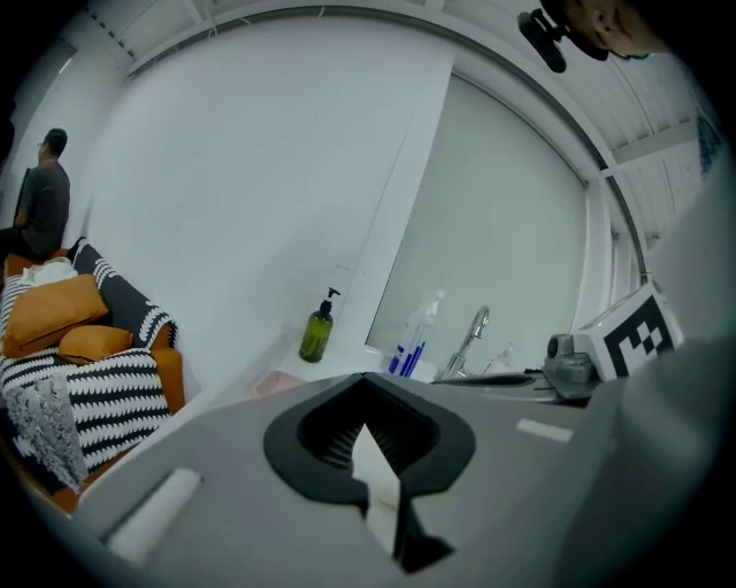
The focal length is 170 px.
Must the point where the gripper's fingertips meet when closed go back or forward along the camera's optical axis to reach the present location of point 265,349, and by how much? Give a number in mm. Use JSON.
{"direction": "forward", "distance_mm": 207}

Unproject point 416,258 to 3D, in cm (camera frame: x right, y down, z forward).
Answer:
(20.8, -12.1, 64.4)

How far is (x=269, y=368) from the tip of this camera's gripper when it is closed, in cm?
28.5

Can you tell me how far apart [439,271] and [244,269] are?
0.683m

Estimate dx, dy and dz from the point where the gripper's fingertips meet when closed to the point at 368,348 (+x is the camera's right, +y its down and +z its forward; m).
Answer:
(0.009, 0.112, 0.366)

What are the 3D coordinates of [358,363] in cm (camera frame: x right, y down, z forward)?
(-1.2, 20.0, 45.0)

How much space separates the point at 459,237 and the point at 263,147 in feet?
2.629

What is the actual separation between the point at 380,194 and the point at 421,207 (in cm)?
26.1

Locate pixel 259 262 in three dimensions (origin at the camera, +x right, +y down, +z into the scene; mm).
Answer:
(-294, -80, 449)

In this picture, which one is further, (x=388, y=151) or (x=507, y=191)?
(x=507, y=191)

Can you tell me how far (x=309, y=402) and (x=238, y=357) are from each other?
56.5 centimetres

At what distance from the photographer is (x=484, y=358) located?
697mm

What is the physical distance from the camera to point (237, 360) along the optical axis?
1.516 ft

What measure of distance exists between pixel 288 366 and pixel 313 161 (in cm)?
56.7

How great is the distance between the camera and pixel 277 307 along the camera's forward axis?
460 mm

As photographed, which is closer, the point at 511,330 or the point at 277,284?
the point at 277,284

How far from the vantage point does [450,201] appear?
2.109 ft

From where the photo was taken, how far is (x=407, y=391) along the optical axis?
78mm

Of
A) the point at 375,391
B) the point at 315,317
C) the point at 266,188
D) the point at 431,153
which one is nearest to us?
the point at 375,391

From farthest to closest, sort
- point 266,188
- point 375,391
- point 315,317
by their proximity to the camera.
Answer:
point 266,188 > point 315,317 > point 375,391

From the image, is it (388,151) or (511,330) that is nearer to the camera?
(388,151)

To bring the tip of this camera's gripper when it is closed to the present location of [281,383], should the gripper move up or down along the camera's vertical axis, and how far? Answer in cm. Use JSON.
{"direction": "down", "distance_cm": 11.7}

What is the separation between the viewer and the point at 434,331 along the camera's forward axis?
66.6 cm

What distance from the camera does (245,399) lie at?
0.669 ft

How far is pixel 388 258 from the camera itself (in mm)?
474

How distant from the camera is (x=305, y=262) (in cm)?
45.8

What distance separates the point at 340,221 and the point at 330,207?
0.051 metres
